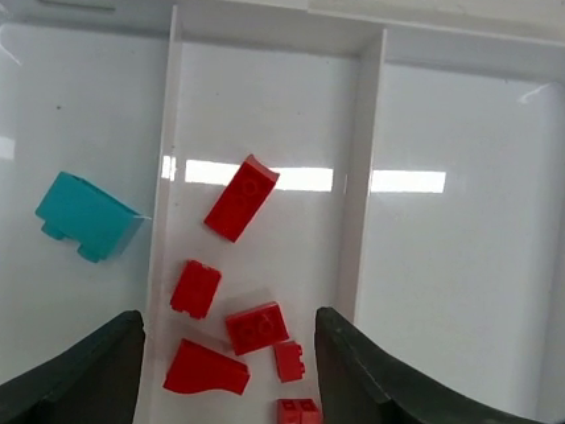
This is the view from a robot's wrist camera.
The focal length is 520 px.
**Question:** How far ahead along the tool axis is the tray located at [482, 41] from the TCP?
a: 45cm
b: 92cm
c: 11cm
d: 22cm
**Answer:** c

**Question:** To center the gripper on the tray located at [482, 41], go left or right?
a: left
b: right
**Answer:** b

